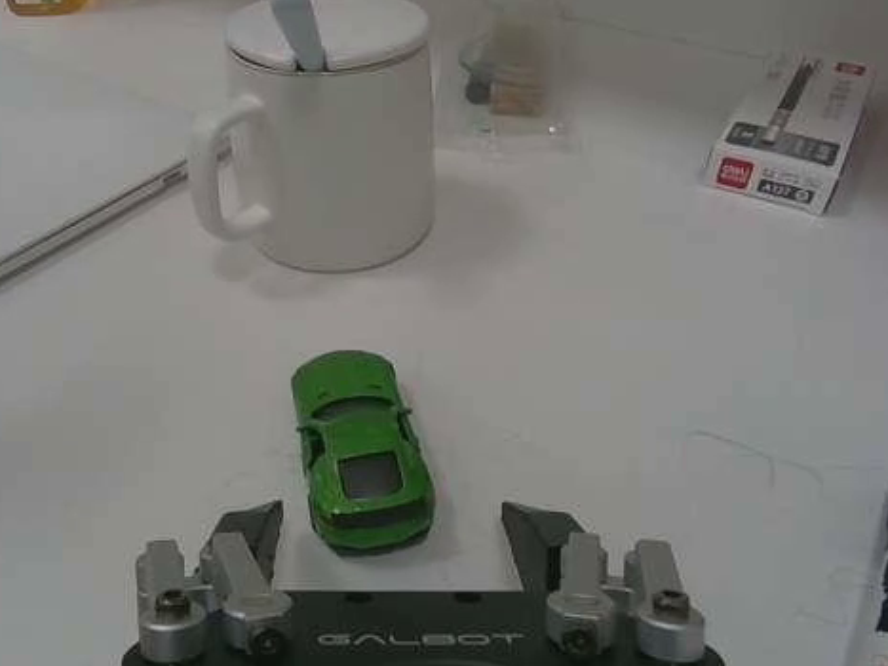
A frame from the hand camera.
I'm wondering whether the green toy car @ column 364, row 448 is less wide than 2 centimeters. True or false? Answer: false
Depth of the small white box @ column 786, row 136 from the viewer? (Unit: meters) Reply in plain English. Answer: The distance from the camera to the small white box @ column 786, row 136 is 0.374 meters.
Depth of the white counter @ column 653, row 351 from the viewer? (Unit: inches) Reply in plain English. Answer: In camera coordinates, the white counter @ column 653, row 351 has a depth of 11.7 inches.
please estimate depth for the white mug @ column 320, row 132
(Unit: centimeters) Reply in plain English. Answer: The white mug @ column 320, row 132 lies at roughly 29.4 centimeters from the camera.
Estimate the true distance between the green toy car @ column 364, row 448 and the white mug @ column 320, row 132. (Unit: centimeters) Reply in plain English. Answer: The real-world distance between the green toy car @ column 364, row 448 and the white mug @ column 320, row 132 is approximately 13.6 centimeters.
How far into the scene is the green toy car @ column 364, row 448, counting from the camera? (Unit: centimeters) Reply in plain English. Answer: Seen from the camera, the green toy car @ column 364, row 448 lies at a depth of 22.6 centimeters.
